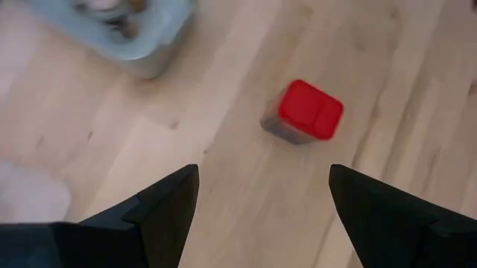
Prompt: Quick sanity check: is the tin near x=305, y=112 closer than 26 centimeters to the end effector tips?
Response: Yes

